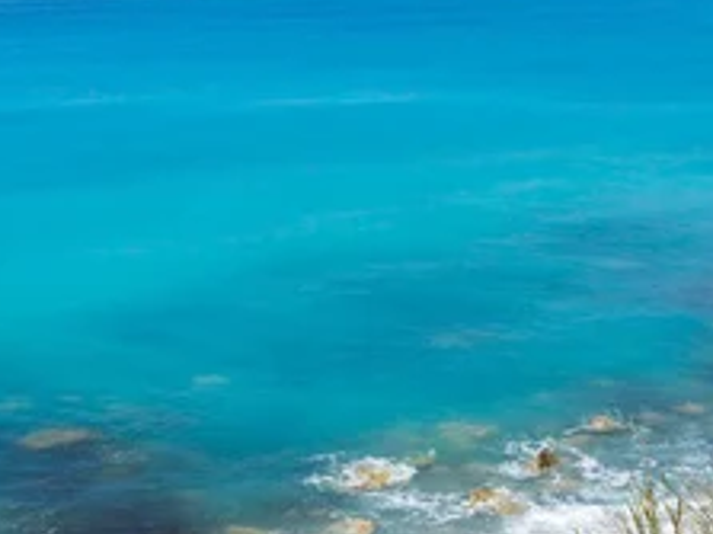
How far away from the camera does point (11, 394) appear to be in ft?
57.2

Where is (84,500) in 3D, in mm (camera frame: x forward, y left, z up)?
(13567, 2625, -2268)

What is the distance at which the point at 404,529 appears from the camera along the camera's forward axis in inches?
495

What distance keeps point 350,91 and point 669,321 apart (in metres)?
28.5

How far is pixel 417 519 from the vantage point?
12840 mm

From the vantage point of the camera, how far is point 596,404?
15937 millimetres

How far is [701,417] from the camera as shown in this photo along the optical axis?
49.7 feet

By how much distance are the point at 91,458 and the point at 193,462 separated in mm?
1103

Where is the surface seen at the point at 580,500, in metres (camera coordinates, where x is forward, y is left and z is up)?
(12.92, -2.10, -2.19)

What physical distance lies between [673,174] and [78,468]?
19634 mm

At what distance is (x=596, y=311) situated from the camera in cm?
2004

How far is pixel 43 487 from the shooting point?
1399 centimetres

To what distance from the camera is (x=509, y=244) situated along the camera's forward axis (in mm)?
25493

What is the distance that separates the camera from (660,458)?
13947mm

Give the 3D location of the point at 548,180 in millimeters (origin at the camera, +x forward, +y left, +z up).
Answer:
(31324, -4322, 1925)
